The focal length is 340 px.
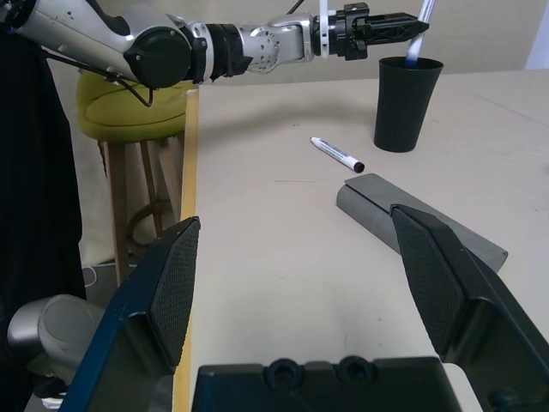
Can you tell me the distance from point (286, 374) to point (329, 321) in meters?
0.206

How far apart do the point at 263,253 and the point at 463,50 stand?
111.0 cm

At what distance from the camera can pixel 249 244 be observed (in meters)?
0.332

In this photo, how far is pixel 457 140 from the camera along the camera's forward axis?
20.76 inches

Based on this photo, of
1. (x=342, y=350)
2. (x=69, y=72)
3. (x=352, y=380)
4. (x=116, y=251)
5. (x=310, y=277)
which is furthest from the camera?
(x=116, y=251)

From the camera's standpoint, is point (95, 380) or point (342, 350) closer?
point (95, 380)

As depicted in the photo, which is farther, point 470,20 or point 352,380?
point 470,20

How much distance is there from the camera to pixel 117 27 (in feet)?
1.113

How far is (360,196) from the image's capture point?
0.353m

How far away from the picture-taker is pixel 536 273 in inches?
11.57

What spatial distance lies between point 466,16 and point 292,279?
3.658 ft

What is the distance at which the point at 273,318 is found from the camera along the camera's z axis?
0.852 ft

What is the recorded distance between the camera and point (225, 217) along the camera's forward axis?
36.8 centimetres

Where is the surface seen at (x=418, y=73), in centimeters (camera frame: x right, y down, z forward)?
(18.6, -16.5, 41.8)

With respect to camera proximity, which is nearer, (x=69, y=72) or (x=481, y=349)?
(x=481, y=349)

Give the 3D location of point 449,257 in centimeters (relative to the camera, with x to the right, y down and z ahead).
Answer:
(4.9, 1.4, 9.1)

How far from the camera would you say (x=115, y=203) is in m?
1.061

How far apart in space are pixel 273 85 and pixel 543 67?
3.192ft

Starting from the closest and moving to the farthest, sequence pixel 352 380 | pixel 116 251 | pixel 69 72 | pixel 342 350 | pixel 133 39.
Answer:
pixel 352 380 < pixel 342 350 < pixel 133 39 < pixel 69 72 < pixel 116 251

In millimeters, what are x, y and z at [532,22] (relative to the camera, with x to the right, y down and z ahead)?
(810, -562, 1033)

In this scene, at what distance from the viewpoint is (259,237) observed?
1.118 ft

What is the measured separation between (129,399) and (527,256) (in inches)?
14.18

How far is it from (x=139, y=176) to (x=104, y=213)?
248mm
